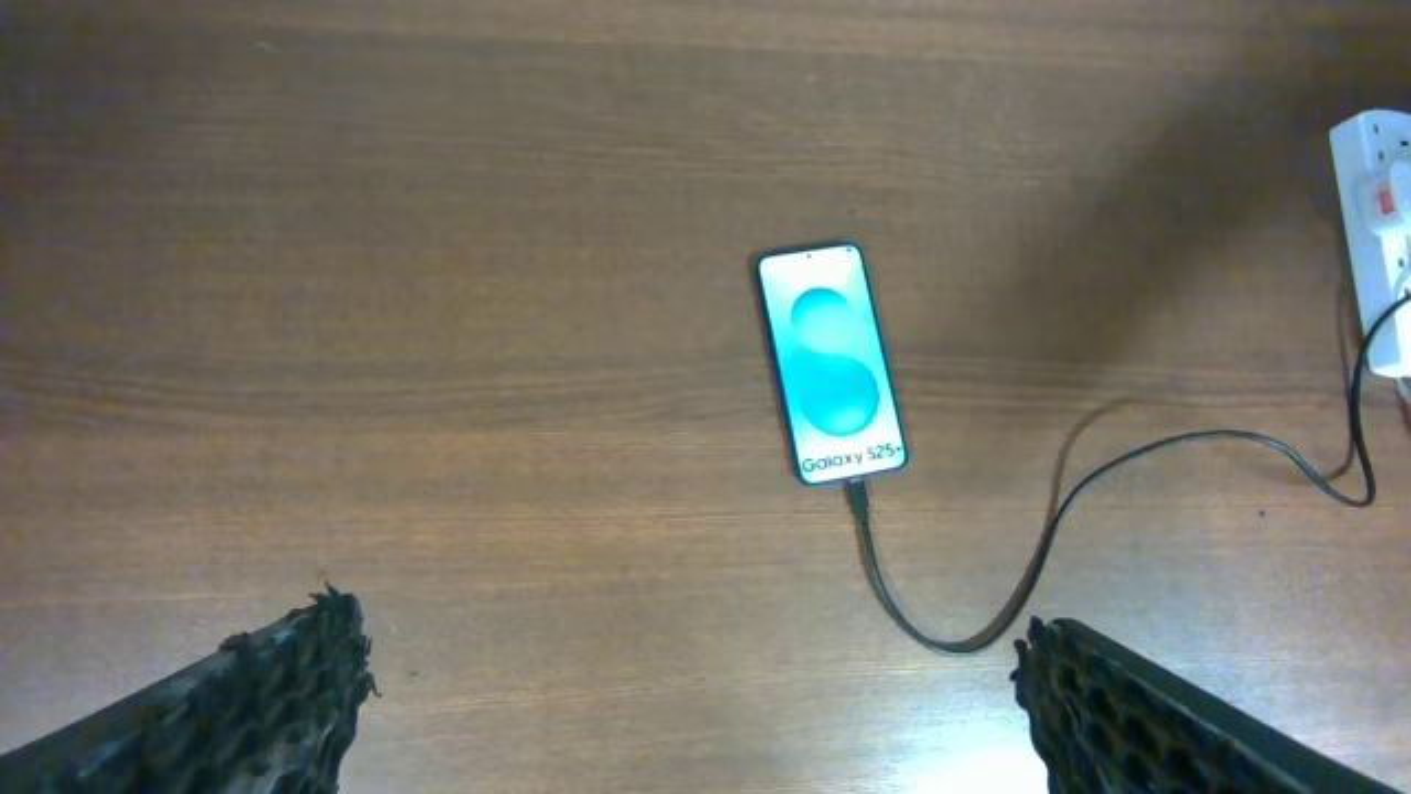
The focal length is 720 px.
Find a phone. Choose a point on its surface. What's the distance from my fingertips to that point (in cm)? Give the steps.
Where the fingertips would meet: at (698, 651), depth ≈ 9.5 cm
Phone: at (821, 316), depth ≈ 48.9 cm
Ahead = object depth − fingertip depth = 48.9 − 9.5 = 39.4 cm
Right of the fingertips ≈ 8.0 cm
Down from the fingertips ≈ -9.0 cm
Distance = √(ahead² + right² + down²) = √(39.4² + 8.0² + (-9.0)²) = 41.2 cm
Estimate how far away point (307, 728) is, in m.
0.087
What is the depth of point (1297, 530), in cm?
51.4
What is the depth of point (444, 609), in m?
0.436
